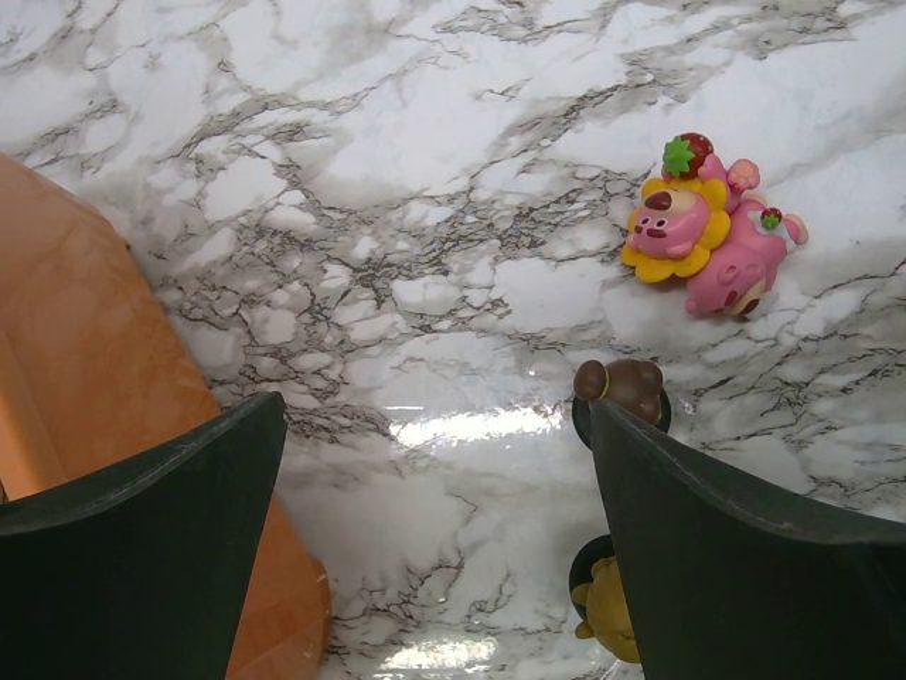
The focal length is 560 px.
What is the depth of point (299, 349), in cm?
32.2
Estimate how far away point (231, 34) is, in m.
0.381
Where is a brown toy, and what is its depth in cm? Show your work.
Location: (630, 383)
Endpoints: (579, 367), (659, 396)
Span in pixels = √((659 - 579)² + (396 - 367)²) = 85 px
Real span ≈ 3.4 cm
Depth = focal length · real span / span in pixels = 560 · 3.4 / 85 = 22.4 cm
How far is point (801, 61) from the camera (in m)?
0.290
